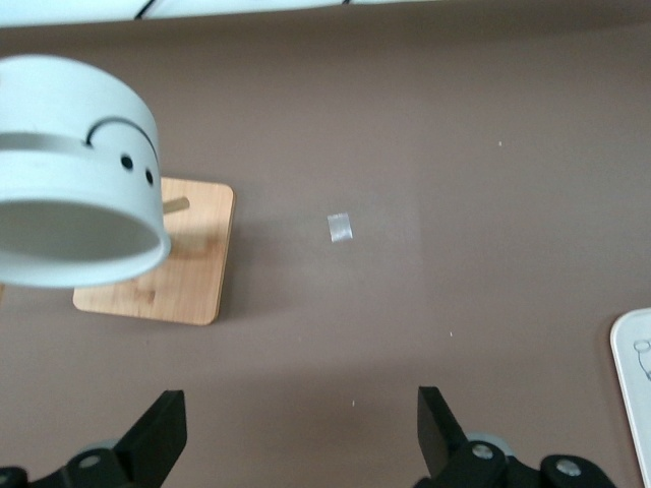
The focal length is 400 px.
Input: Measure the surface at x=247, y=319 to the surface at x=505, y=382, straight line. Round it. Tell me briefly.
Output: Close to 29 centimeters.
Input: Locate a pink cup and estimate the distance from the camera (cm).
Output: I can't spot any pink cup.
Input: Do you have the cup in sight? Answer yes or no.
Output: yes
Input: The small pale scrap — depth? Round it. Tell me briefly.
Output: Estimated at 46 centimeters.
